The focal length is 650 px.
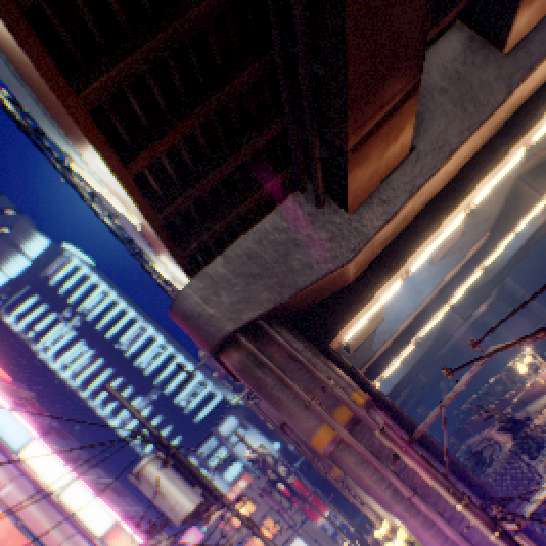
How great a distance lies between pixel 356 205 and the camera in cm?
1478

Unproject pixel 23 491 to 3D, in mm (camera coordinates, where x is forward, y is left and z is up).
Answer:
(36253, 13226, -12018)

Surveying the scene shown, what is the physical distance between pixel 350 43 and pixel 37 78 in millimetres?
4157

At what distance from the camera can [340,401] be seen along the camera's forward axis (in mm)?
13685

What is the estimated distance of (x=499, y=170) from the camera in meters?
16.8

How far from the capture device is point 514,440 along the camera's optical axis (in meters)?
16.5

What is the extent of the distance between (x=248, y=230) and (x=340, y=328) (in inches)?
124

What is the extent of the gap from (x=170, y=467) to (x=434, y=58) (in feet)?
37.4

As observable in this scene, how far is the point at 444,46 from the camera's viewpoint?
1577cm

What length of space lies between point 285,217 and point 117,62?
630 cm

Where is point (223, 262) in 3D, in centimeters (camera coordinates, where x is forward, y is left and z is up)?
(1453, 96, 14)

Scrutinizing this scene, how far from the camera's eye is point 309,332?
50.0 feet

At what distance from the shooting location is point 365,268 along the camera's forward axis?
15599 mm

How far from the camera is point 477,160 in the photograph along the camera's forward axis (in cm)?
1624

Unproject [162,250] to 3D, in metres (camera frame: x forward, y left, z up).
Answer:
(13.81, 2.13, 0.37)

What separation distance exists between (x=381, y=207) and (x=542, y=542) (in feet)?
26.7

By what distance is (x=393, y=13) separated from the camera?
1000 cm

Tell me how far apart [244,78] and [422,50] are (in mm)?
3313
